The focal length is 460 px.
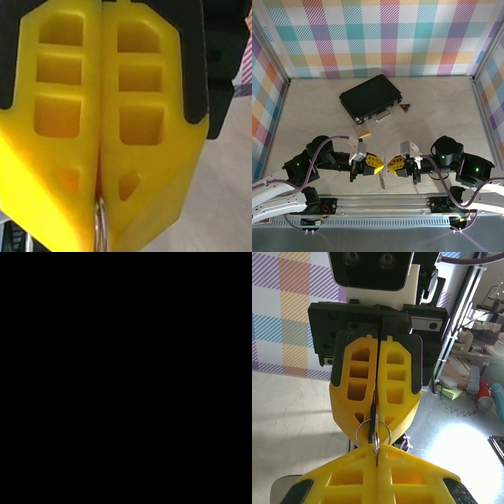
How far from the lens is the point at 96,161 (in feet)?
0.32

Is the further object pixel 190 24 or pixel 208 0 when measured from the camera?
pixel 208 0

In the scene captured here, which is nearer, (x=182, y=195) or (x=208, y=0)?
(x=182, y=195)

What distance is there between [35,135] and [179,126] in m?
0.03

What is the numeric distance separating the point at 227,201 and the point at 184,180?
0.48 meters

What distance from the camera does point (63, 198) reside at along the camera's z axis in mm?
92

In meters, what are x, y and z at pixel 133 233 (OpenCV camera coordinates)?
(0.001, 0.023, 0.096)

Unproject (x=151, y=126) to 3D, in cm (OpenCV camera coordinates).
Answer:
(0.6, 0.0, 10.6)

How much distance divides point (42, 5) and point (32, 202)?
49 mm

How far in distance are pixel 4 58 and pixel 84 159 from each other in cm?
3.1

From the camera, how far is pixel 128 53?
11.0cm

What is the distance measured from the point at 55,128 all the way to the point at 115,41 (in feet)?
0.09

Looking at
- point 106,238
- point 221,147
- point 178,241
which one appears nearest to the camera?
point 106,238

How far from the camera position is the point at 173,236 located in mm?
523

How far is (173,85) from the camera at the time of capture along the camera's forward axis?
0.11 metres

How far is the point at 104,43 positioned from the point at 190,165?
0.117 feet

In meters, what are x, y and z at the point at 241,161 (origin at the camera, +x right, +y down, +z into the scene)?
(0.155, 0.050, 0.622)

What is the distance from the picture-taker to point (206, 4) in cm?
15.5

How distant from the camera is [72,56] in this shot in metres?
0.11

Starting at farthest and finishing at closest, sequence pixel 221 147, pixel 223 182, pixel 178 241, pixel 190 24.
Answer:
1. pixel 221 147
2. pixel 223 182
3. pixel 178 241
4. pixel 190 24

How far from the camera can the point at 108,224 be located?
91 mm

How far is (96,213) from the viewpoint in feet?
0.30

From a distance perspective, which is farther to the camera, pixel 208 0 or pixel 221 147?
pixel 221 147
